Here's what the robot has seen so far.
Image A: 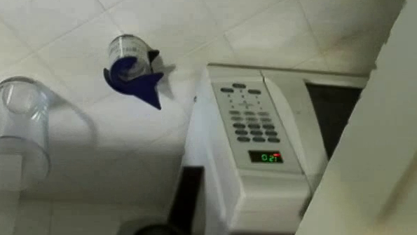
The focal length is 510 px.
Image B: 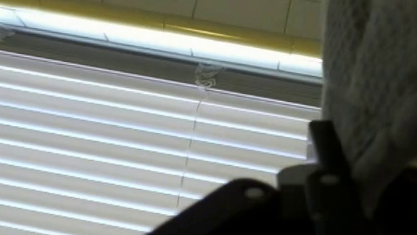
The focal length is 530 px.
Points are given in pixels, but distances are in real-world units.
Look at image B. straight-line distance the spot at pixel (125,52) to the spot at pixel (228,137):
159 mm.
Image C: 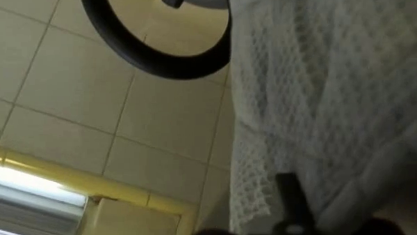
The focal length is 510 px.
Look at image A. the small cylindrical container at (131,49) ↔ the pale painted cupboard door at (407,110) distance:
414 mm.
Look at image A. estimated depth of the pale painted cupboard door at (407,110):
301 mm.
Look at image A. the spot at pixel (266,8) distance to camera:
676 mm.
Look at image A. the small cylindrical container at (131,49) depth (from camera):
647 mm.
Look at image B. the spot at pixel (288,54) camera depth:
593 mm.
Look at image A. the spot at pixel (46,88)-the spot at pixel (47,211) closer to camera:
The spot at pixel (46,88).
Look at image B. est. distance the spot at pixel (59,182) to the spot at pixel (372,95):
488 mm.
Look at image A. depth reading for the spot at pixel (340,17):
703 mm.
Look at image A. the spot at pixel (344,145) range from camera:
370 mm.
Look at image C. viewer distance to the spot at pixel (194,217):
539 mm.
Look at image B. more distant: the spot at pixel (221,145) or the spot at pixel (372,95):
The spot at pixel (221,145).
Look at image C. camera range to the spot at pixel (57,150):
532 mm.
